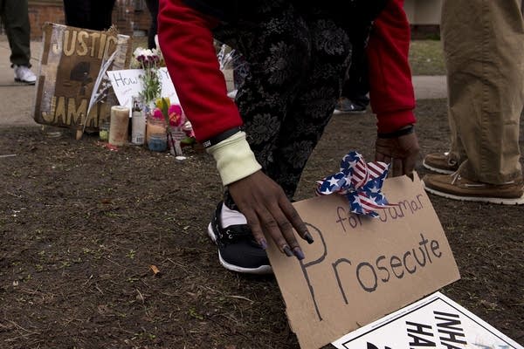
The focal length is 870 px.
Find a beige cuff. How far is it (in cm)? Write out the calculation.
Position in the image: (234, 158)
Edges: (226, 138), (241, 178)
Size in pixels = √((241 − 226)² + (178 − 138)²) = 43 px
Actual size ≈ 8.0 cm
Depth = focal length × actual size / size in pixels = 870 × 8.0 / 43 = 161.9 cm
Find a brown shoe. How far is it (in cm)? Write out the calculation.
Position in the image: (474, 189)
Edges: (424, 183), (523, 195)
Size in pixels = √((523 − 424)² + (195 − 183)²) = 100 px
Actual size ≈ 28.5 cm
Depth = focal length × actual size / size in pixels = 870 × 28.5 / 100 = 247.9 cm
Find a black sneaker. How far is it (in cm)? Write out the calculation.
Position in the image: (237, 247)
Edges: (211, 218), (263, 273)
Size in pixels = √((263 − 211)² + (273 − 218)²) = 76 px
Actual size ≈ 16.7 cm
Depth = focal length × actual size / size in pixels = 870 × 16.7 / 76 = 191.2 cm
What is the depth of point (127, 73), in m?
2.960
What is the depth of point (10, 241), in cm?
201.9
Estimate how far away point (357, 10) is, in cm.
184.9
